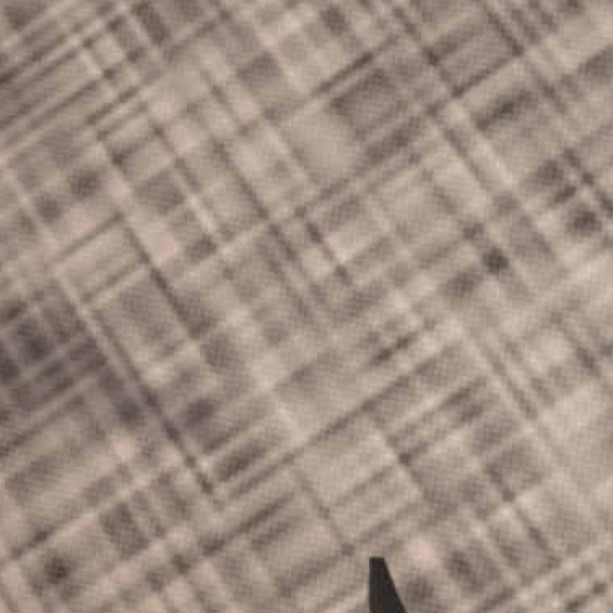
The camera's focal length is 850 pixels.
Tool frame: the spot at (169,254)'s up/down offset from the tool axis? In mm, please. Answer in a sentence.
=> I'd say 51 millimeters up.
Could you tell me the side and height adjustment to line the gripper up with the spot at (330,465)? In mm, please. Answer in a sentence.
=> Jog 39 millimeters to the right and 0 millimeters up.
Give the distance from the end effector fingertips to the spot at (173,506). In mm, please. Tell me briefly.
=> 56 millimeters.
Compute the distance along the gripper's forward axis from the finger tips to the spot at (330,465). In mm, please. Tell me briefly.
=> Close to 53 millimeters.
